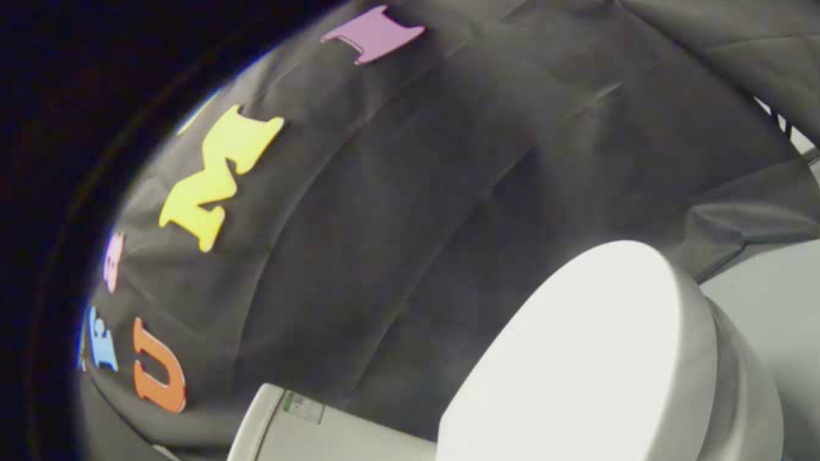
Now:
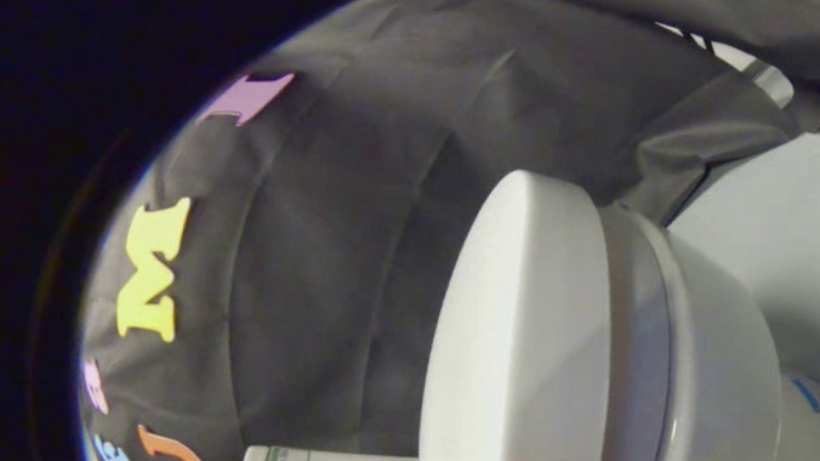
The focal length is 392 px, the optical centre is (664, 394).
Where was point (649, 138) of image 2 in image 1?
[703, 204]
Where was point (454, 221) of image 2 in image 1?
[508, 232]
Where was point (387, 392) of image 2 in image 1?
[385, 368]
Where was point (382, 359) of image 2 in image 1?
[396, 339]
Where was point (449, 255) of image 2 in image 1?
[492, 262]
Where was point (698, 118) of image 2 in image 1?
[754, 197]
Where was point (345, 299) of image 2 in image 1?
[383, 272]
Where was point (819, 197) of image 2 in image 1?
out of view
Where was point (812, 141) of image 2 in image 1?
out of view
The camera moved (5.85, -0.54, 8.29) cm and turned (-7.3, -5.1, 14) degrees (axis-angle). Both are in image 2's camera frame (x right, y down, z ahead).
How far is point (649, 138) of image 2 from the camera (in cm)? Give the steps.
Same point in image 1: (703, 204)
Lens distortion: too large to triangulate
Depth by eye ≈ 66.1 cm
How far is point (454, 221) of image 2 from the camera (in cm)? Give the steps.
Same point in image 1: (508, 232)
Lens distortion: too large to triangulate
Depth by eye ≈ 69.3 cm
